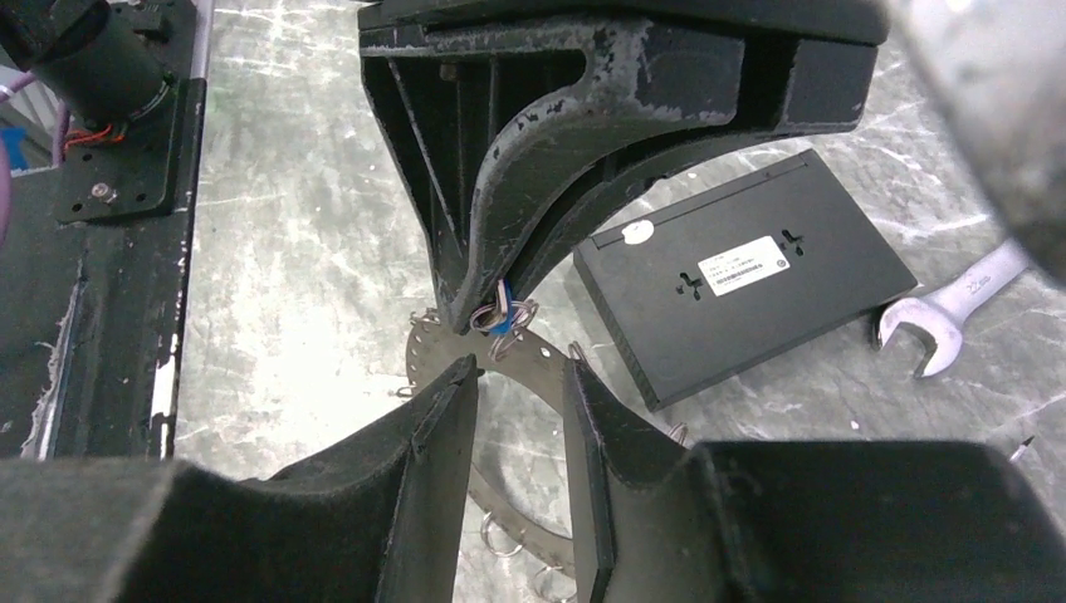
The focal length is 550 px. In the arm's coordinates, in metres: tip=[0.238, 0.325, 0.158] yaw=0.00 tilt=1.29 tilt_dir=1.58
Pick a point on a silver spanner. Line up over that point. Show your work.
Silver spanner: at (949, 314)
Going straight down, the gripper lands at: (541, 451)
Gap right in the picture ≈ 0.226 m
Gap up in the picture ≈ 0.072 m
Picture right, in the arm's axes = (cos(yaw), sin(yaw)) = (cos(0.00), sin(0.00)) = (1.000, 0.000)
Picture up, in the arm's axes = (-sin(yaw), cos(yaw)) = (0.000, 1.000)
Move = gap right × picture right + gap up × picture up = 0.226 × (1.000, 0.000) + 0.072 × (0.000, 1.000) = (0.226, 0.072) m
Goal = tip + move = (0.238, 0.325) + (0.226, 0.072) = (0.464, 0.397) m
Length of the move = √(0.226² + 0.072²) = 0.237 m
Already lined up (within 0.02 m)? 0.237 ≥ 0.02, so no
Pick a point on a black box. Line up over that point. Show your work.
Black box: at (742, 269)
Going straight down, the gripper lands at: (541, 451)
Gap right in the picture ≈ 0.109 m
Gap up in the picture ≈ 0.093 m
Picture right, in the arm's axes = (cos(yaw), sin(yaw)) = (cos(0.00), sin(0.00)) = (1.000, 0.000)
Picture up, in the arm's axes = (-sin(yaw), cos(yaw)) = (0.000, 1.000)
Move = gap right × picture right + gap up × picture up = 0.109 × (1.000, 0.000) + 0.093 × (0.000, 1.000) = (0.109, 0.093) m
Goal = tip + move = (0.238, 0.325) + (0.109, 0.093) = (0.347, 0.418) m
Length of the move = √(0.109² + 0.093²) = 0.143 m
Already lined up (within 0.02 m)? 0.143 ≥ 0.02, so no
